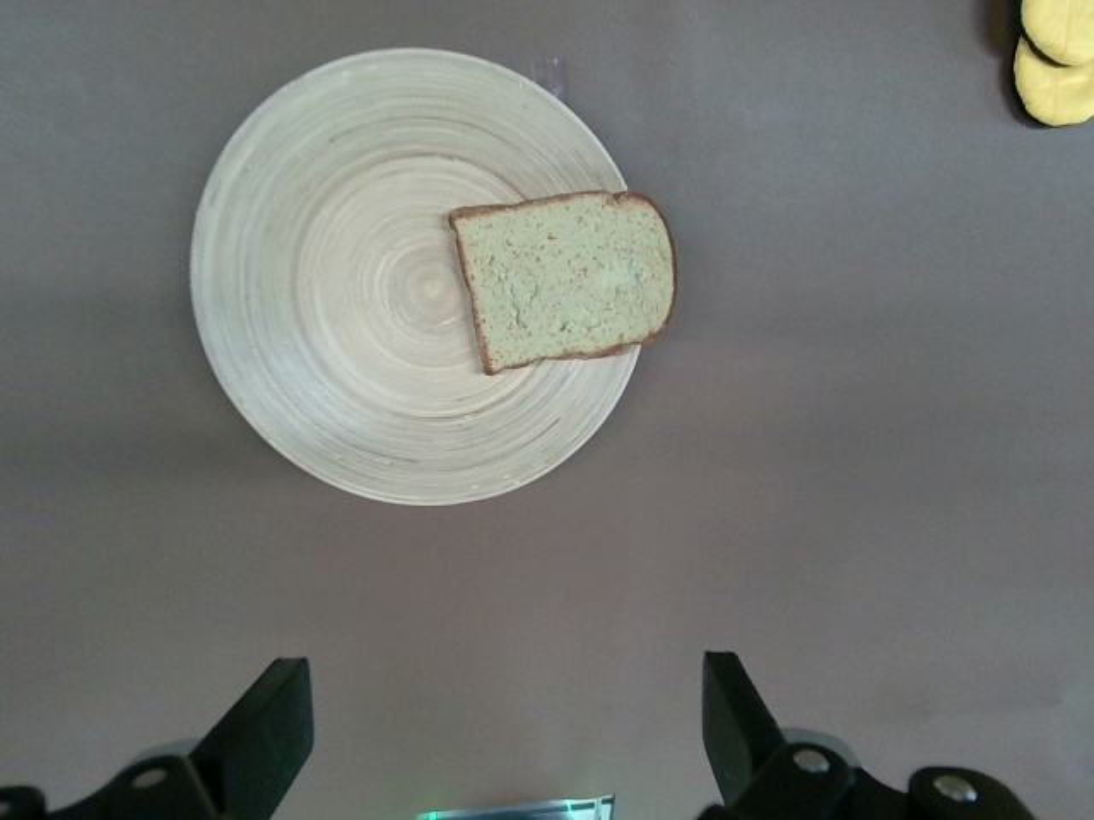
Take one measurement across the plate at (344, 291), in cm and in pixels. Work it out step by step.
Real span ≈ 30.3 cm
Opposite edges: (392, 50), (429, 505)
Apparent span = √((429 - 392)² + (505 - 50)²) = 457 px
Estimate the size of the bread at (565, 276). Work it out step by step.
Real span ≈ 14.2 cm
Opposite edges: (469, 292), (675, 260)
Apparent span = √((675 - 469)² + (292 - 260)²) = 208 px
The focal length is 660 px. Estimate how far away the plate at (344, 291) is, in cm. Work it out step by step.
Distance from the camera = focal length × real span / apparent span = 660 × 30.3 / 457 = 43.8 cm
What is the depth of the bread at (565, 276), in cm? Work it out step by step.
Distance from the camera = focal length × real span / apparent span = 660 × 14.2 / 208 = 45.1 cm
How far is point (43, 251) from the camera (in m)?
0.43
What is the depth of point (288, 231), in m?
0.44
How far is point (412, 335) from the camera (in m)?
0.48
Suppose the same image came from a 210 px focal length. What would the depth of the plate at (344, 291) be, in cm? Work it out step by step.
Distance from the camera = focal length × real span / apparent span = 210 × 30.3 / 457 = 13.9 cm
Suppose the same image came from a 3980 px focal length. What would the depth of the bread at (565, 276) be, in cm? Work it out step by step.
Distance from the camera = focal length × real span / apparent span = 3980 × 14.2 / 208 = 271.7 cm
